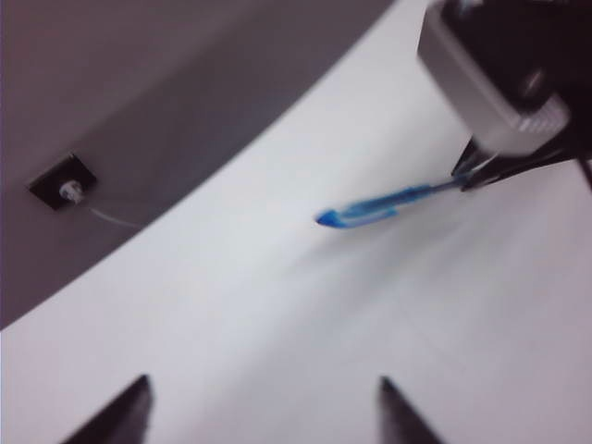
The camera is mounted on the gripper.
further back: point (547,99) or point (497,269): Point (497,269).
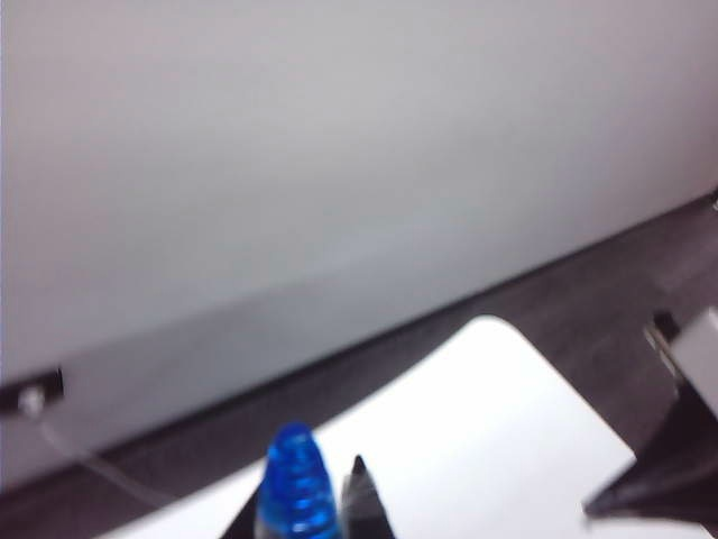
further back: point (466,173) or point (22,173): Point (466,173).
